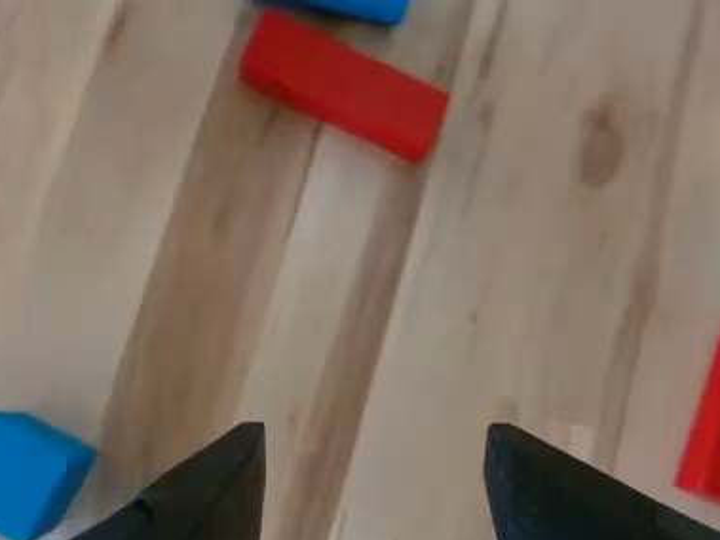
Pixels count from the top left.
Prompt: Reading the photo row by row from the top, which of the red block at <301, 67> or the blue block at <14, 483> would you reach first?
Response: the red block

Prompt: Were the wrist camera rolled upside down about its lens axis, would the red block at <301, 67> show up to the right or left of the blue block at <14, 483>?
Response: left

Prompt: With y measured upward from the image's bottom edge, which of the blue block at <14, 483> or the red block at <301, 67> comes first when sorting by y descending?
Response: the red block

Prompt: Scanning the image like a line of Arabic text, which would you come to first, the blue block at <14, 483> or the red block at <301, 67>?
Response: the red block

